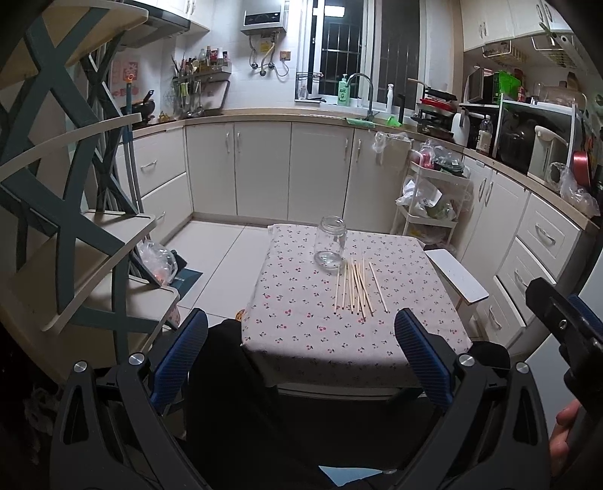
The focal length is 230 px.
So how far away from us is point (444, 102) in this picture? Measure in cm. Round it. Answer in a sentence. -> The distance from the camera to point (444, 102) is 119 centimetres.
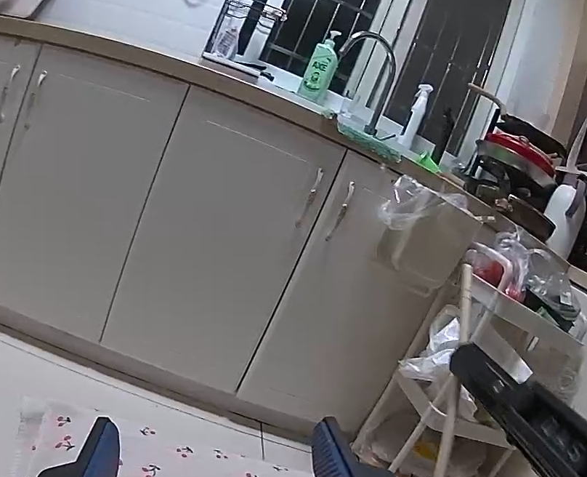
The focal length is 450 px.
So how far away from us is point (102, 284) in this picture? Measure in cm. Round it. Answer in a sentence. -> The distance from the camera to point (102, 284) is 100 centimetres.
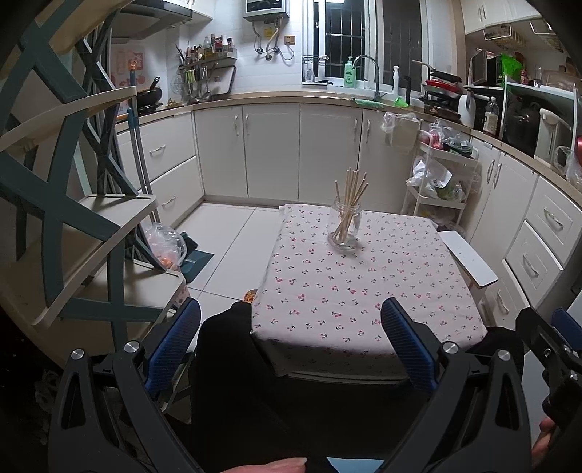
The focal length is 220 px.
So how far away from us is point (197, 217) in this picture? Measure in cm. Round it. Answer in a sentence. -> The distance from the camera to point (197, 217) is 153 centimetres.
